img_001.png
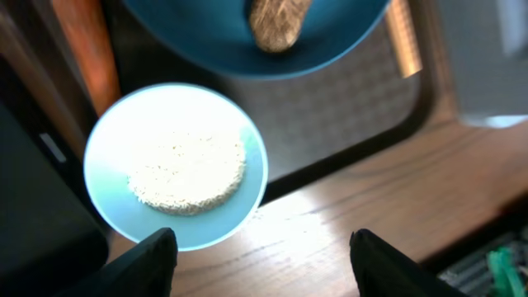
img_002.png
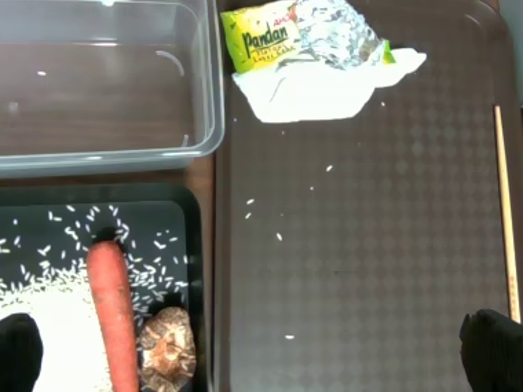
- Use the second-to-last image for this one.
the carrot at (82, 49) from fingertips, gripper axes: left: 12.0 centimetres, then up: 5.4 centimetres, then forward: 11.5 centimetres
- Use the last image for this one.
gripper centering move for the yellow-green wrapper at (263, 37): right: 1.0 centimetres, then up: 0.8 centimetres
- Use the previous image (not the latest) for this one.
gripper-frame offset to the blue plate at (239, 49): left: 2.0 centimetres, then up: 5.0 centimetres, then forward: 14.8 centimetres
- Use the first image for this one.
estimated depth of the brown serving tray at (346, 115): 24.6 centimetres
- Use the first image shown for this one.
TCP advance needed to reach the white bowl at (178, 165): 11.6 centimetres
